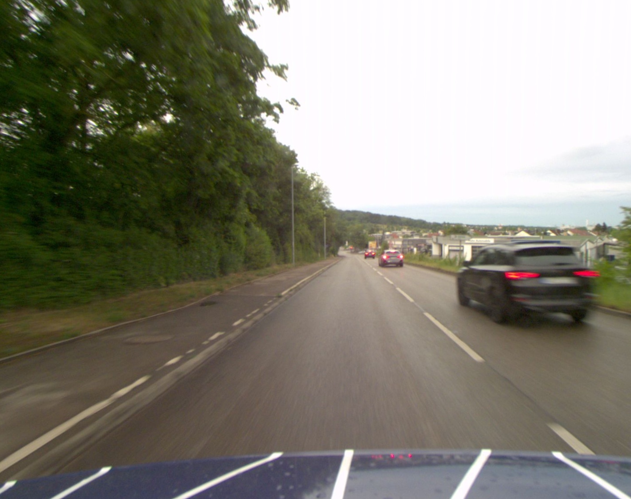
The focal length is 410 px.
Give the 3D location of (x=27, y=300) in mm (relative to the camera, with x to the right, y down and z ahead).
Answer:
(-5644, 1011, 8575)

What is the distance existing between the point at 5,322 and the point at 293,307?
6.60 metres

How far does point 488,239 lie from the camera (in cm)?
7106

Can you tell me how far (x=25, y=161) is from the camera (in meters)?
8.92

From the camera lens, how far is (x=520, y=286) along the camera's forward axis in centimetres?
657

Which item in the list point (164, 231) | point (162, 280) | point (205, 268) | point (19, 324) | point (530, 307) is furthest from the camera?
point (205, 268)

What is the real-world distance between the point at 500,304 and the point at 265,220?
27.5 meters

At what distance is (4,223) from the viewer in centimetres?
849

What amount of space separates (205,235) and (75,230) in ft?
29.9

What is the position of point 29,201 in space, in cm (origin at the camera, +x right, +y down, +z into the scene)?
(-673, -115, 1027)

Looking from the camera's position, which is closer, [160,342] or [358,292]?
[160,342]

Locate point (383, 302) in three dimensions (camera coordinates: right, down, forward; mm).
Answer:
(2066, 1583, 12000)

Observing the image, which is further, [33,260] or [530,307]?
[33,260]

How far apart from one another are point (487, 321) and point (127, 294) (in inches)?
382

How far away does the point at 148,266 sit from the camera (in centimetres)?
1320

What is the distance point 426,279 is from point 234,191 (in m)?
10.1

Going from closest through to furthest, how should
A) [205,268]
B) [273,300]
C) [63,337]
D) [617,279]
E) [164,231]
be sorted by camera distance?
1. [617,279]
2. [63,337]
3. [273,300]
4. [164,231]
5. [205,268]

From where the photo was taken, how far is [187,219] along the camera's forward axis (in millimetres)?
18276

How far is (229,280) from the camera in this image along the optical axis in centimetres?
1854

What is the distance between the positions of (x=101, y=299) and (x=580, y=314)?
35.7 feet

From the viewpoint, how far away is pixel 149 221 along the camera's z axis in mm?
17866

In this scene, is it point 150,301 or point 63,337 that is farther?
point 150,301

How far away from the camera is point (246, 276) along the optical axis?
2148 centimetres
